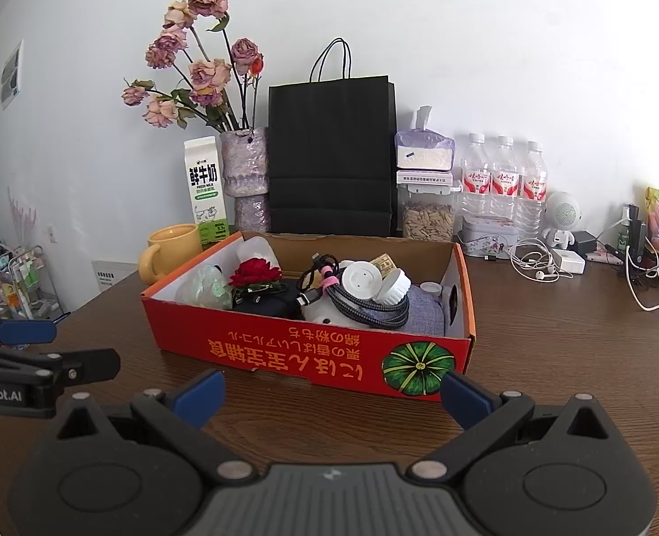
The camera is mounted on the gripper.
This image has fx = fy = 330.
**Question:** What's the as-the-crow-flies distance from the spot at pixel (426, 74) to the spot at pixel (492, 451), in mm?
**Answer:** 701 mm or so.

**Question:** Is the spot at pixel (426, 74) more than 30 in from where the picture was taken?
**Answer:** Nope

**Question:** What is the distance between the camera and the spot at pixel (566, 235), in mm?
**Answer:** It's roughly 559 mm from the lens.

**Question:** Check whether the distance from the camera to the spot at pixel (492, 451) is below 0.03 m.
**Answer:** Nope

